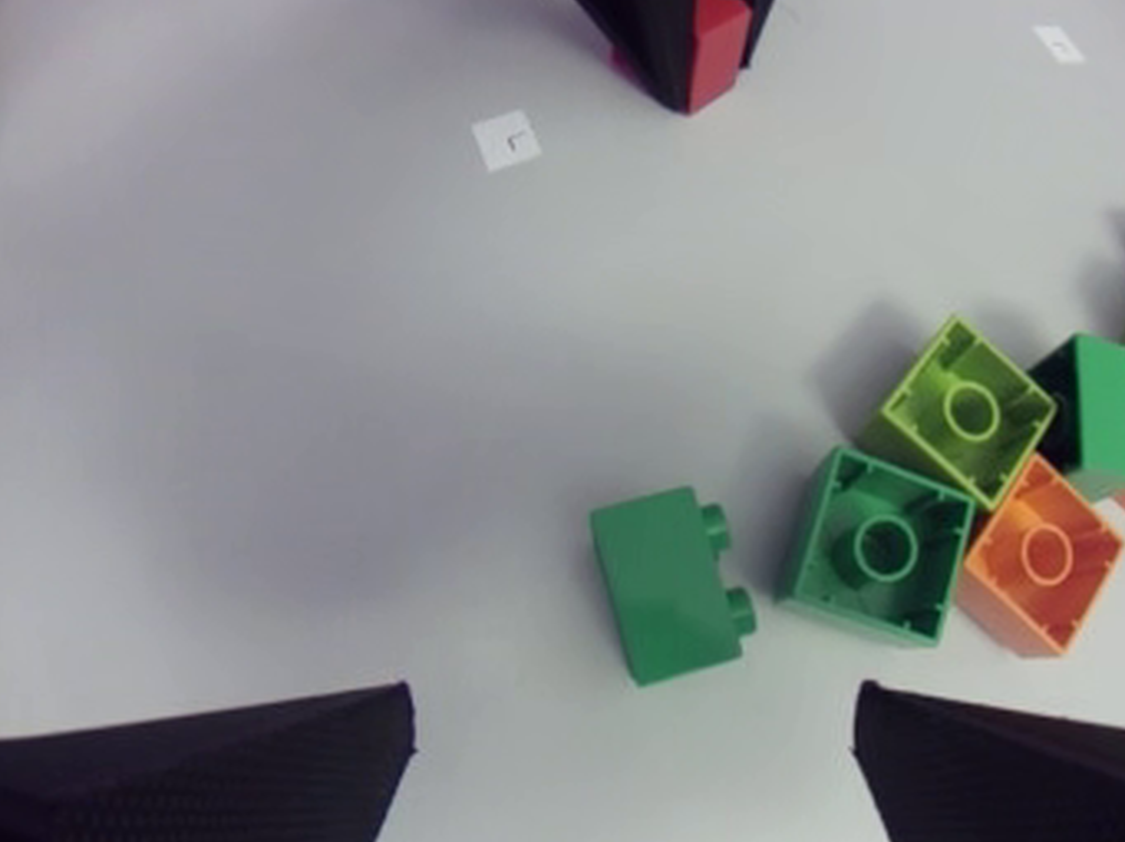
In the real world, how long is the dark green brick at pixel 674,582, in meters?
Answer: 0.03 meters
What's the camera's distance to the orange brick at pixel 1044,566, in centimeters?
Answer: 15 centimeters
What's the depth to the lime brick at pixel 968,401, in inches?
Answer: 6 inches
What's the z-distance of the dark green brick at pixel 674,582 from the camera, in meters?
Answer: 0.13 meters
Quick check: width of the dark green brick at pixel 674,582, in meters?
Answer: 0.02 meters
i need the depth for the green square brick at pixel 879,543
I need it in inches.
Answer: 6 inches
